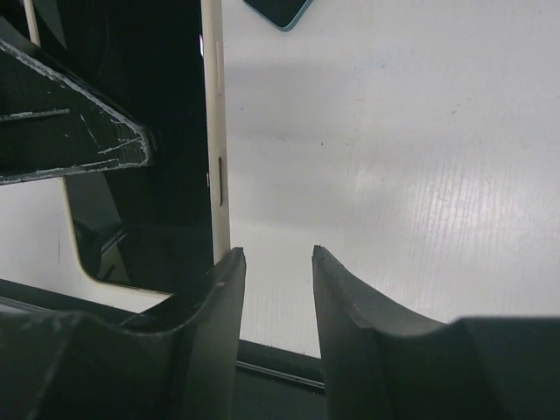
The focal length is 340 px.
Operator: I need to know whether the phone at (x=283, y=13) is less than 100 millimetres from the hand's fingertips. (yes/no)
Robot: No.
